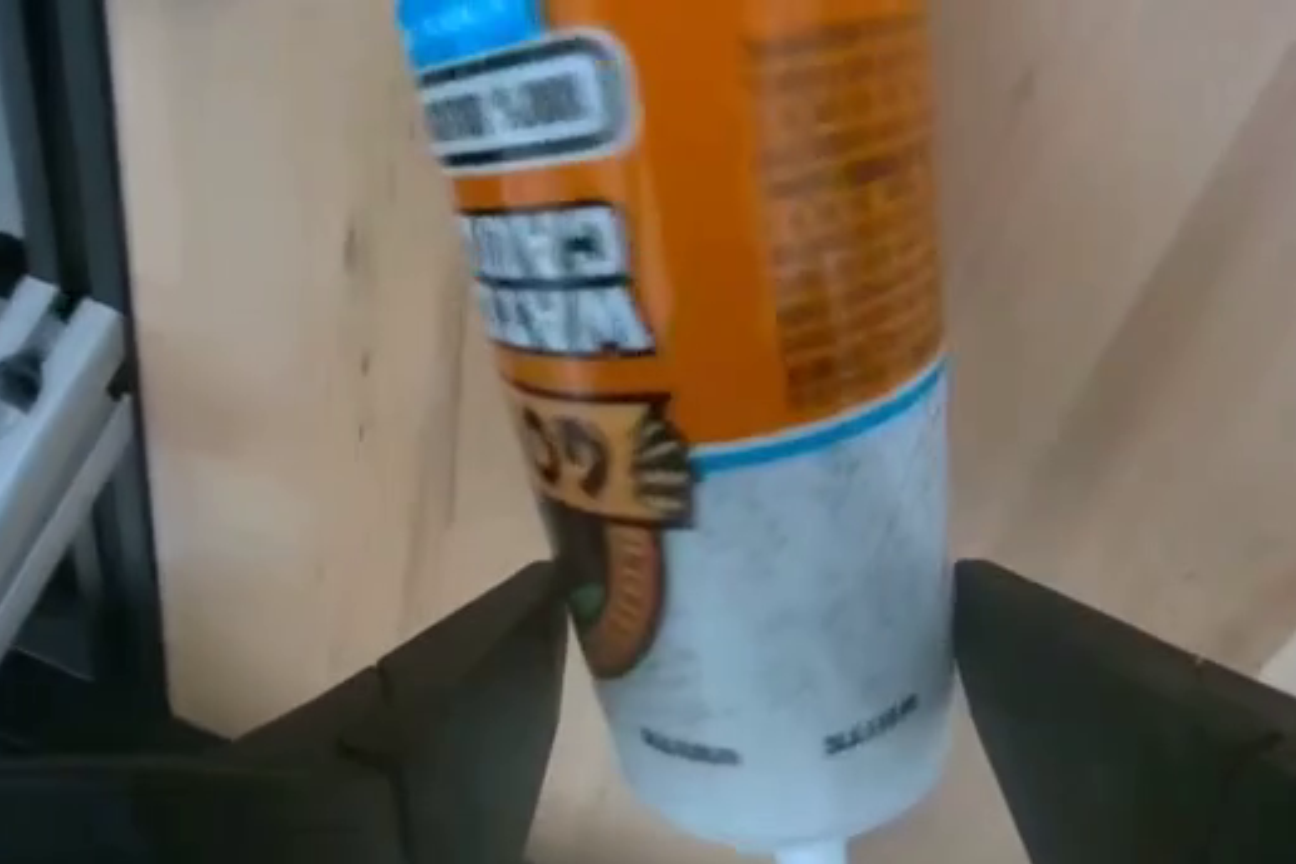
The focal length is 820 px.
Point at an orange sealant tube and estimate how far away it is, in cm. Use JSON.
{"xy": [681, 141], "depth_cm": 6.2}
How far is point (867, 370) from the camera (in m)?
0.07
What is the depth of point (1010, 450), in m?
0.12
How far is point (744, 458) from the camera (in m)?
0.07
